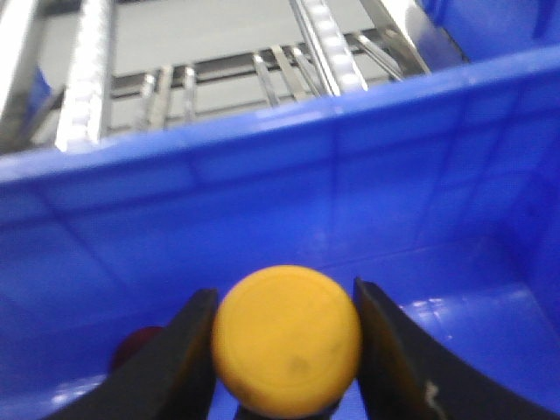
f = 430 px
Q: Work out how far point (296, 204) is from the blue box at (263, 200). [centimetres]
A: 2.0
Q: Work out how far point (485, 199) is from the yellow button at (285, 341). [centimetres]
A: 22.7
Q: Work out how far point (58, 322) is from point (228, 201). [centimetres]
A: 16.2
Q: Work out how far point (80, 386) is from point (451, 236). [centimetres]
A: 27.8
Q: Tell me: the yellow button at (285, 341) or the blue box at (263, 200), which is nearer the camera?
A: yellow button
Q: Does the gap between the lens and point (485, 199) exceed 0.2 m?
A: Yes
